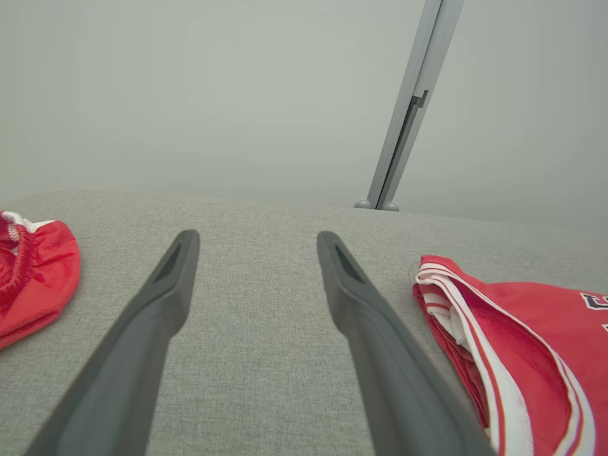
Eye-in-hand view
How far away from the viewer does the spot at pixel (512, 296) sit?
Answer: About 29.1 centimetres from the camera.
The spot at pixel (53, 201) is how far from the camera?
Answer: Estimated at 38.5 centimetres.
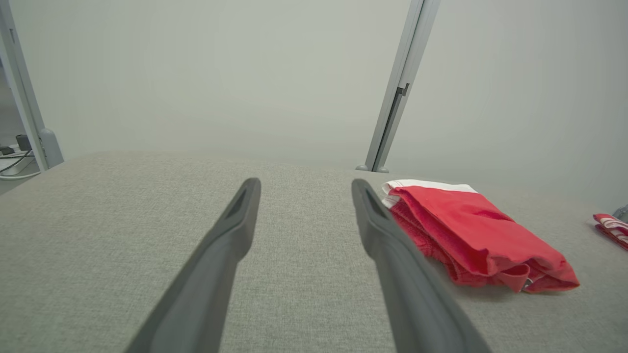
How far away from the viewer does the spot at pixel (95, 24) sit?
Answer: About 56.3 centimetres from the camera.
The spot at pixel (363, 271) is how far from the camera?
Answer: Estimated at 24.1 centimetres.
